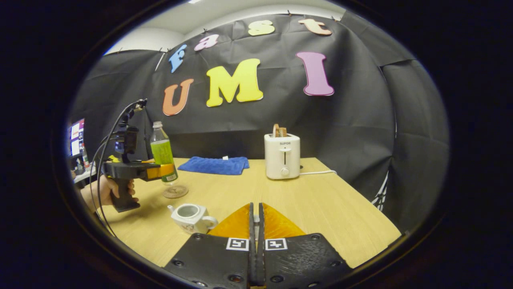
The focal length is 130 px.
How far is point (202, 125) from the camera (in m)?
0.802
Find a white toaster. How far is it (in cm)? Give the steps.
Pixel: (282, 147)
Endpoints: (265, 157), (299, 155)
Apparent size = sqrt((299 - 265)^2 + (157 - 155)^2) = 34 px
Actual size: about 12.6 cm
Depth = focal length * actual size / apparent size = 130 * 12.6 / 34 = 48.2 cm
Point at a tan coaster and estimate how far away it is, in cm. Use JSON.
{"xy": [175, 192], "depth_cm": 36.4}
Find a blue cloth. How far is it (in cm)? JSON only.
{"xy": [198, 165], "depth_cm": 62.8}
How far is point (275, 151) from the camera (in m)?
0.453
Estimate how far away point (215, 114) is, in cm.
76.0
